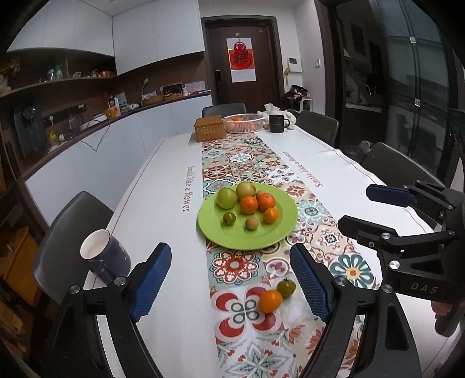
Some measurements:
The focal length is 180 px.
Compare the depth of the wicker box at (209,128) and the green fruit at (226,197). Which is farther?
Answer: wicker box
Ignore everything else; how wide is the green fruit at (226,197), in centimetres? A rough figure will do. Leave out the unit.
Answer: 5
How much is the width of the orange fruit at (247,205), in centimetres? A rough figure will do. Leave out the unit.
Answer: 4
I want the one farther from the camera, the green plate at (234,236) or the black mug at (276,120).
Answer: black mug
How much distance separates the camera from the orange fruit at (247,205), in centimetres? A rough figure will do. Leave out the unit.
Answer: 38
